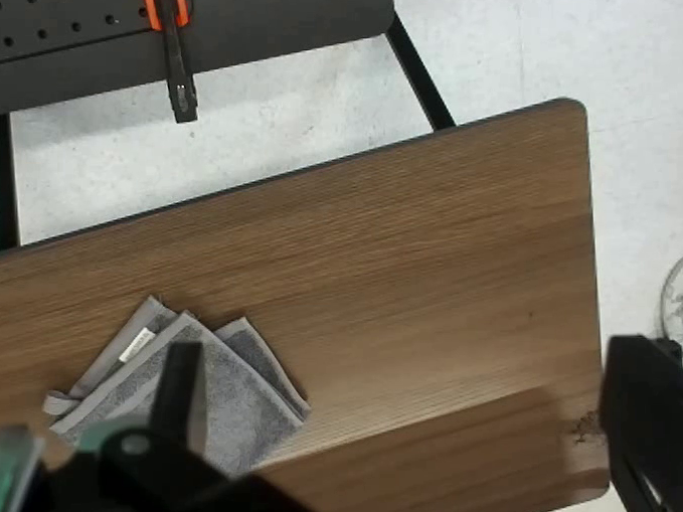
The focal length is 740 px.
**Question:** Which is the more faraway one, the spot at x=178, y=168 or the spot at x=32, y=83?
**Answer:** That would be the spot at x=178, y=168.

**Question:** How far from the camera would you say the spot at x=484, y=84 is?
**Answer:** Maybe 1.34 m.

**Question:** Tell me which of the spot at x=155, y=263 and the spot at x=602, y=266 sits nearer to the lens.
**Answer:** The spot at x=155, y=263 is nearer.

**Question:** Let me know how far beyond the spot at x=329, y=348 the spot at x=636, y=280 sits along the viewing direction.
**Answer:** Roughly 0.83 m farther from the camera.

